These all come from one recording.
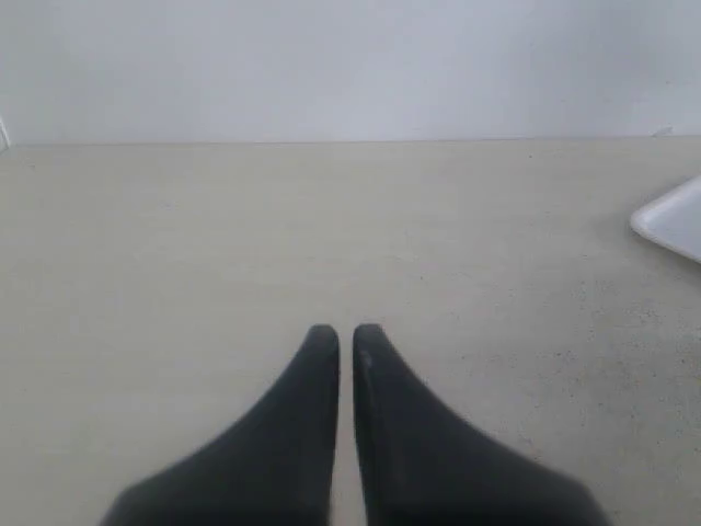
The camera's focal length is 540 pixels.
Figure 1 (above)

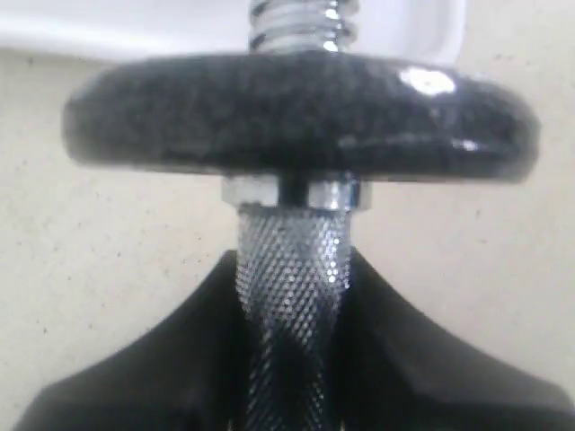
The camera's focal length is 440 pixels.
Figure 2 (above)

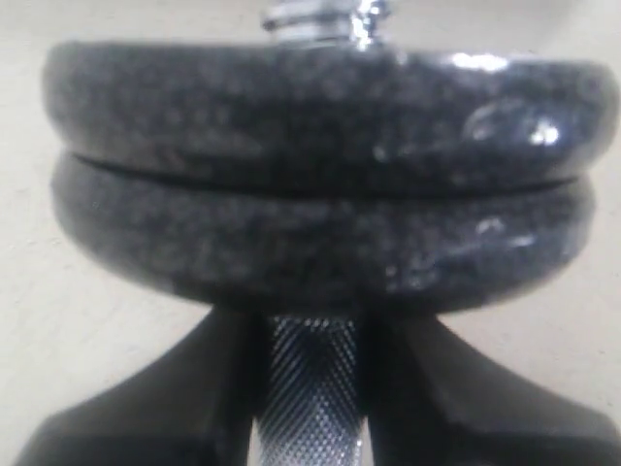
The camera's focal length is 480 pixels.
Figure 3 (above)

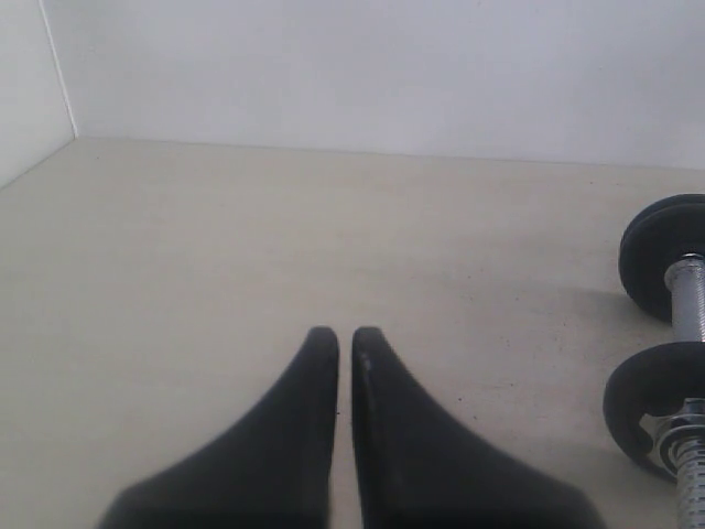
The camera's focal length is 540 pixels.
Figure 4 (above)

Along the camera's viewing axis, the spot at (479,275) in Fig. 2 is 177 millimetres out.
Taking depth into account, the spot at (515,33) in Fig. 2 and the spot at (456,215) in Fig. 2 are 93 millimetres apart.
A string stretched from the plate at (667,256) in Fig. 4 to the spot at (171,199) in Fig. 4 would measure 439 millimetres.
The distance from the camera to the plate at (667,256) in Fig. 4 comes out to 378 millimetres.
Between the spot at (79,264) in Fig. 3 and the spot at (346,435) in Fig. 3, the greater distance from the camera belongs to the spot at (79,264) in Fig. 3.
